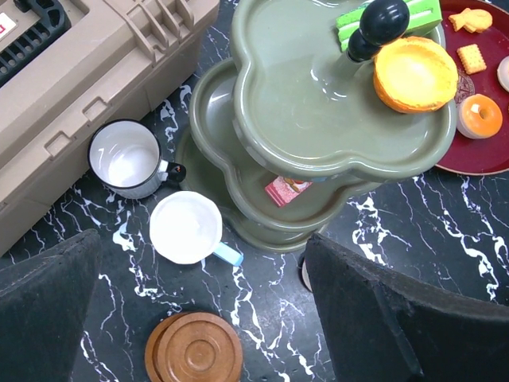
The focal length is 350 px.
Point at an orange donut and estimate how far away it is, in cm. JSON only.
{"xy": [479, 121], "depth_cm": 51.2}
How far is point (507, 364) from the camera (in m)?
0.053
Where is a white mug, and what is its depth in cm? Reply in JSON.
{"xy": [128, 166], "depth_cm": 45.8}
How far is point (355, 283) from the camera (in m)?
0.098
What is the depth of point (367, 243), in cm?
51.1
